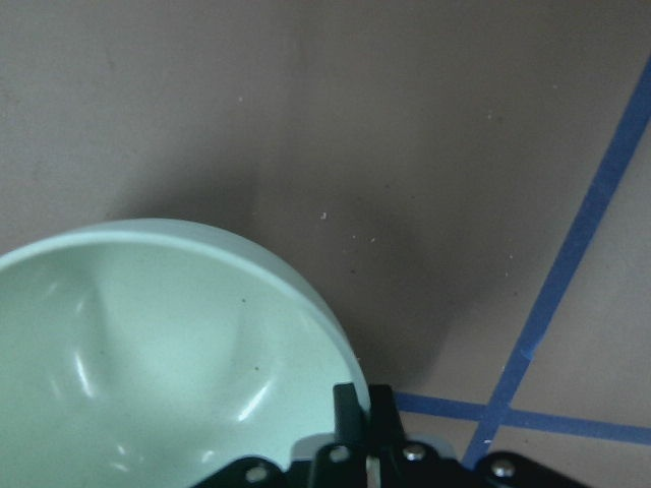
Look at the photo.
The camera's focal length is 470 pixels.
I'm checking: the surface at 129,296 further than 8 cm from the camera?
Yep
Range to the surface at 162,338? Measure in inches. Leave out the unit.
7.0
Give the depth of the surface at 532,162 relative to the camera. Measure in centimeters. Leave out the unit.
16.5
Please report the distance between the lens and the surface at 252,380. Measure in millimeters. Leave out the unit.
186
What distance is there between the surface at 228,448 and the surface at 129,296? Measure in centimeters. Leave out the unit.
7.3
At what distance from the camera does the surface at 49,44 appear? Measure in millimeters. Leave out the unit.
146
